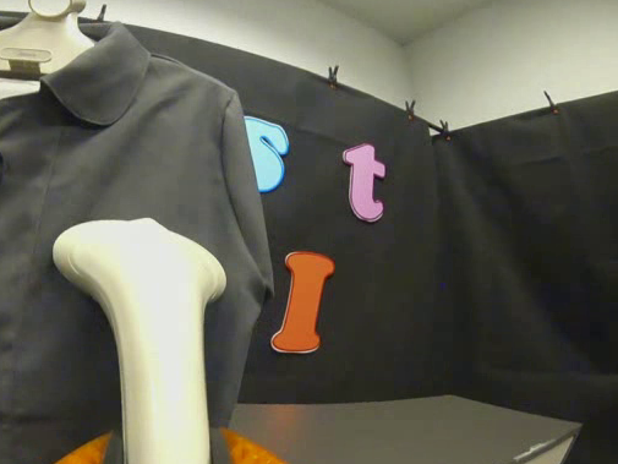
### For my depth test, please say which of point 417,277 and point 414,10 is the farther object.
Point 414,10.

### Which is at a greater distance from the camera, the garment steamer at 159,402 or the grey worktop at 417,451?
The grey worktop.

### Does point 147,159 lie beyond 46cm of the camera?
No.

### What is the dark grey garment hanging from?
A pale hanger

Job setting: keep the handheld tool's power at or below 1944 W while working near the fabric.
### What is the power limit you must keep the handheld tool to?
1944 W

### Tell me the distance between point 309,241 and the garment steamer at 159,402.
Approximately 107.5cm.

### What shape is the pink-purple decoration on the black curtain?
It is shaped like a lowercase letter t.

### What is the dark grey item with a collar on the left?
A jacket or shirt

